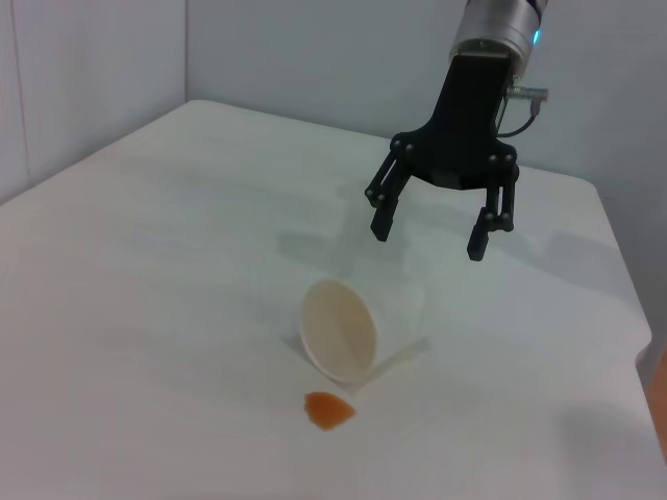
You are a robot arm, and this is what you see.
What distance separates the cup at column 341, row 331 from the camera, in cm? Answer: Its depth is about 46.6 centimetres.
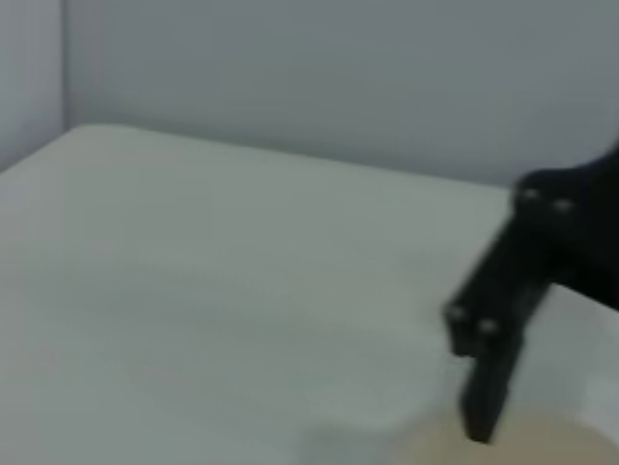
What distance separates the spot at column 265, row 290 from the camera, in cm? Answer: Its depth is about 71.2 centimetres.
